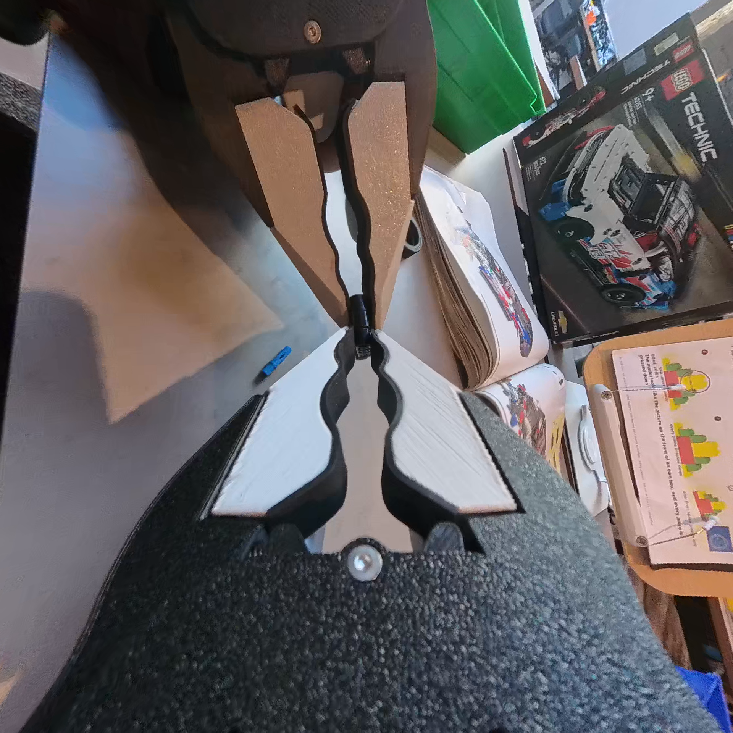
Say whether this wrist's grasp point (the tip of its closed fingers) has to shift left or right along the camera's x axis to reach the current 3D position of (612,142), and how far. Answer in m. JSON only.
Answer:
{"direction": "right", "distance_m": 0.417}

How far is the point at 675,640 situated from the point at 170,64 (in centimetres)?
299.8

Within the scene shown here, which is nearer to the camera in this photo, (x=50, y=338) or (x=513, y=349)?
(x=50, y=338)

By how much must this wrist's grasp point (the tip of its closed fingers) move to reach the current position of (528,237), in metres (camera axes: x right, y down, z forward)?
(0.309, -0.231, 0.431)

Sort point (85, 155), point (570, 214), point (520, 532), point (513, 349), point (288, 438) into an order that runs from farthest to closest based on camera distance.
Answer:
1. point (570, 214)
2. point (513, 349)
3. point (85, 155)
4. point (288, 438)
5. point (520, 532)

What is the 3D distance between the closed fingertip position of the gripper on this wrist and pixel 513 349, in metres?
0.23

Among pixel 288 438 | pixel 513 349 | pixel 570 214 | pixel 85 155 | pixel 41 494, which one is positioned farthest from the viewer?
pixel 570 214

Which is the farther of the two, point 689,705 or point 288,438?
point 288,438

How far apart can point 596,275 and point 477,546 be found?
611mm

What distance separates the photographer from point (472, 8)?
0.27 meters

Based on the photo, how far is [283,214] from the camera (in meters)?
0.12

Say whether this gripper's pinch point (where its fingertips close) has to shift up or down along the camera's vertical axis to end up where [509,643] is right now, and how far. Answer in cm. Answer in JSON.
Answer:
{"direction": "down", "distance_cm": 5.3}

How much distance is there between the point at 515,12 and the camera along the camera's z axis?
15.98 inches

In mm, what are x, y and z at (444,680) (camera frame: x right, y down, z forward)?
(10, 41, 40)

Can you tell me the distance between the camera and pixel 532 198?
0.61 metres

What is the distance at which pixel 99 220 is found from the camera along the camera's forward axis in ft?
0.47

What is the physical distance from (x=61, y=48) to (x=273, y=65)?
4.97 inches

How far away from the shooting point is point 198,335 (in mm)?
160

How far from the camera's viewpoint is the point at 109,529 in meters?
0.12

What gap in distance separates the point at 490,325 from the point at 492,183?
1.168ft

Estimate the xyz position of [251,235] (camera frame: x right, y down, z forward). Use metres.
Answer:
(-0.072, -0.082, 0.193)

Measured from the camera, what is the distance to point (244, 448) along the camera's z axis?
7.7 centimetres

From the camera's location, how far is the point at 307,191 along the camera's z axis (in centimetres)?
12.4

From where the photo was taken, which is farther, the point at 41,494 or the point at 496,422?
the point at 41,494

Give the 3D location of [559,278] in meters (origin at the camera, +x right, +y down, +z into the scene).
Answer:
(0.348, -0.158, 0.555)

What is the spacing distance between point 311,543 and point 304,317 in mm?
139

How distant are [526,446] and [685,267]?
22.28 inches
